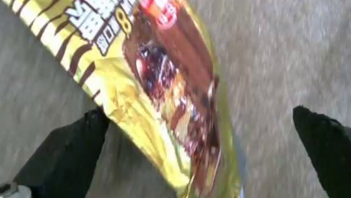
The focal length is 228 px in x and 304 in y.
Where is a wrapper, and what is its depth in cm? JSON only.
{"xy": [165, 75], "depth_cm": 12.2}
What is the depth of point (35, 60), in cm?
11.7
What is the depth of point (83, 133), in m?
0.095
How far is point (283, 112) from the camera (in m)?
0.201
